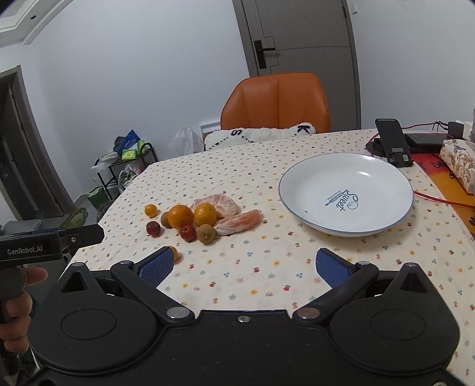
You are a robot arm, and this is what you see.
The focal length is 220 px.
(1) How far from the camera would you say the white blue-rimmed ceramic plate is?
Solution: From where the picture was taken, the white blue-rimmed ceramic plate is about 33.5 cm away.
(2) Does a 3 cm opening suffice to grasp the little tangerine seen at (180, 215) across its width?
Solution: No
